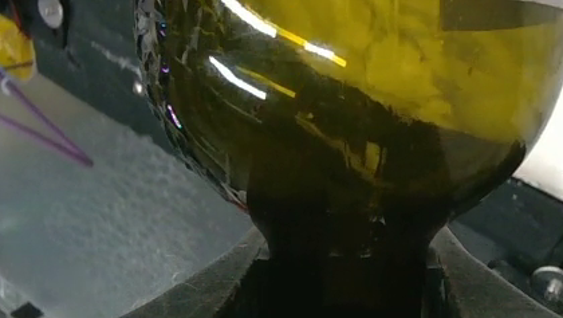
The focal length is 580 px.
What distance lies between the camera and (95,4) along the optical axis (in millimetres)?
466

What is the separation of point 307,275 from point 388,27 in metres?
0.041

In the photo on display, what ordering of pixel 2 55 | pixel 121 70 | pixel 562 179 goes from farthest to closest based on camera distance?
1. pixel 2 55
2. pixel 121 70
3. pixel 562 179

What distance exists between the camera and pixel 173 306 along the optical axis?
84mm

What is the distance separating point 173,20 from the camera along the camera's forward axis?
0.306 ft

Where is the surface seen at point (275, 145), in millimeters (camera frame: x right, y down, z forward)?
(-1, -2, 89)

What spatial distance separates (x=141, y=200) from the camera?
54.6 cm

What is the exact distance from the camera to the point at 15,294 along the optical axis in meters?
0.853

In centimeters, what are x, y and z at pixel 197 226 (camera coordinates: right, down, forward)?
(-6.7, 5.6, 50.6)

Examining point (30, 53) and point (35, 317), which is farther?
point (35, 317)

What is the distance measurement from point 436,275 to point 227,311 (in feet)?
0.112

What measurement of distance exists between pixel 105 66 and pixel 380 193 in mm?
436

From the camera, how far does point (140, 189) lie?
53.8 cm

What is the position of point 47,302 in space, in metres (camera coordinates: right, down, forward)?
(-0.288, 0.180, 0.792)

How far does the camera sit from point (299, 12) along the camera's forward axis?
8.2 cm

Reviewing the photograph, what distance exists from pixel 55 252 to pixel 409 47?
2.284ft

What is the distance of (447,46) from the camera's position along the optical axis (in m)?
0.080

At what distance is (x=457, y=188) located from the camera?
89mm

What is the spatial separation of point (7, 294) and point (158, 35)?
875mm

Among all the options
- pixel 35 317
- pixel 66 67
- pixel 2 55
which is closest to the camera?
pixel 66 67

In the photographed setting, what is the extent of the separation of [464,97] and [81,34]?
18.06 inches

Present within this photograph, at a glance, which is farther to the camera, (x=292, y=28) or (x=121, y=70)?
(x=121, y=70)
